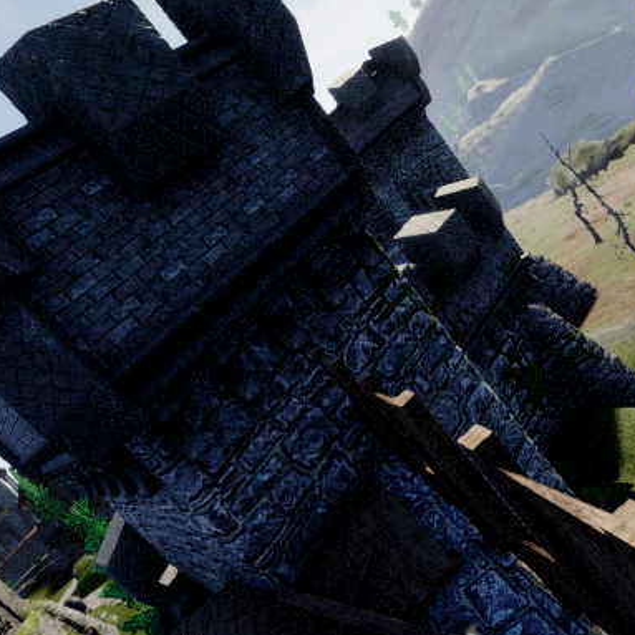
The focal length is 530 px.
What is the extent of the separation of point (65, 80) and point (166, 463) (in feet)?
13.5

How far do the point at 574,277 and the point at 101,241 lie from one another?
26937 mm

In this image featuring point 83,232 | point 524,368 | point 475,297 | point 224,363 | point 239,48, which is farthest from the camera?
point 524,368

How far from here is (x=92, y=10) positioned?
5.86 meters

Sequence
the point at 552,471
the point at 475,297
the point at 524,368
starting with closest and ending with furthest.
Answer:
the point at 552,471 < the point at 475,297 < the point at 524,368

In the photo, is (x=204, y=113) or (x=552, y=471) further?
(x=552, y=471)

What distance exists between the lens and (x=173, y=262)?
6052mm

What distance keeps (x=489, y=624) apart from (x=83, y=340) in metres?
4.49

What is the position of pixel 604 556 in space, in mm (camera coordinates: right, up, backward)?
(1097, -926, -2015)

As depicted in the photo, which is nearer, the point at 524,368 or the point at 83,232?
the point at 83,232

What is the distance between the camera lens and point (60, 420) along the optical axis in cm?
513

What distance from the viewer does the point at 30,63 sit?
5637 millimetres

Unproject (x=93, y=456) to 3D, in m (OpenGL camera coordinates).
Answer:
(-2.39, -1.49, -5.35)

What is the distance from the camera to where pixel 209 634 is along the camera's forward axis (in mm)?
6409

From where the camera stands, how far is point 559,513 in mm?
1970

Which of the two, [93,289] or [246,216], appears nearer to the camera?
[93,289]

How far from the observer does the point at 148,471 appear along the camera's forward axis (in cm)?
600

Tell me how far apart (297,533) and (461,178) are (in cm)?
2447

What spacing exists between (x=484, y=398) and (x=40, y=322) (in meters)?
6.85

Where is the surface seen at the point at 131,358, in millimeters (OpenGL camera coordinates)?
(-1944, -452, -5392)

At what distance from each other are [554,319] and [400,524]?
15.2 meters

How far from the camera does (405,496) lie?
6281mm

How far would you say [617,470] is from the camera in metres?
15.7
